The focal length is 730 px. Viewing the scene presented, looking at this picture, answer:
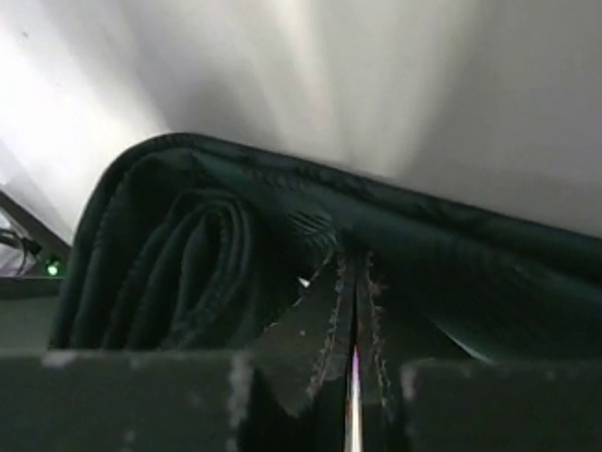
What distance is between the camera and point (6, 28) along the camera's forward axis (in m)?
0.251

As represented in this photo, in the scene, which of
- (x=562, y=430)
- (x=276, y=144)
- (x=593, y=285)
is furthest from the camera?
(x=276, y=144)

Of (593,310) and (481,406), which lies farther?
(593,310)

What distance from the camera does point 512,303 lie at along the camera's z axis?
121 mm

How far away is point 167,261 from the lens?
182 millimetres

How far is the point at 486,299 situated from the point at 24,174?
0.385 m

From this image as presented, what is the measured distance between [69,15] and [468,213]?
0.432 ft

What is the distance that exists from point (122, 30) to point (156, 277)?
0.062 m

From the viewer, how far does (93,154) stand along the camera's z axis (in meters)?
0.290

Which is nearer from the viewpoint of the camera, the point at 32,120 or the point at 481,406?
the point at 481,406

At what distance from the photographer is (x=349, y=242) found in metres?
0.149

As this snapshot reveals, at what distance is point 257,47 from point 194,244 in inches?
2.19

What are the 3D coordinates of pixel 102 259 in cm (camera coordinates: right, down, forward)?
(-4.9, 0.8, 18.5)

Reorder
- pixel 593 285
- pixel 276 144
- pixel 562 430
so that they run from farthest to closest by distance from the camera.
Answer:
pixel 276 144, pixel 593 285, pixel 562 430

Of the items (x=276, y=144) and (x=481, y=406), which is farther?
(x=276, y=144)

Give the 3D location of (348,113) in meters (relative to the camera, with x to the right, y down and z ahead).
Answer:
(0.009, -0.021, 0.135)

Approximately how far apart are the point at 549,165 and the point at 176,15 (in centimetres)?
8.9

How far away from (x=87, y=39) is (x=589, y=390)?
0.192 metres

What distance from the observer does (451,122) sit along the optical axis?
11.6 centimetres

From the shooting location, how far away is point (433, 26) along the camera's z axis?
0.342ft

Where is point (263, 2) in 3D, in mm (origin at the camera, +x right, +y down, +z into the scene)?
(-7, -40, 130)

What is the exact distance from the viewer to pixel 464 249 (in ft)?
0.410

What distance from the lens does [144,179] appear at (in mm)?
190
